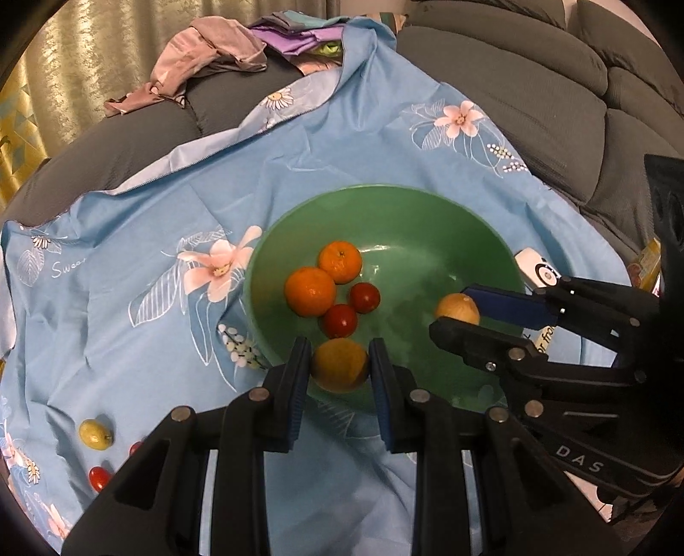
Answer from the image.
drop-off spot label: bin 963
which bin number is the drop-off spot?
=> the drop-off spot is bin 963.
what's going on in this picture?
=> black robotic grippers are holding round fruits over a container with more fruit in it, set on a flowery blue cloth with dark grey cushioned seating behind.
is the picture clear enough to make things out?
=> yeah, it's reasonably clear, though the corners are dark.
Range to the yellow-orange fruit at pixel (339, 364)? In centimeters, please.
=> 10.6
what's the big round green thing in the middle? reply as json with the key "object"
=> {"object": "bowl"}
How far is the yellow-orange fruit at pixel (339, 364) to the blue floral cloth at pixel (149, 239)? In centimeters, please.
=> 37.7
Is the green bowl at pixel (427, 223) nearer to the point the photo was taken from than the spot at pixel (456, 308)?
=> nope
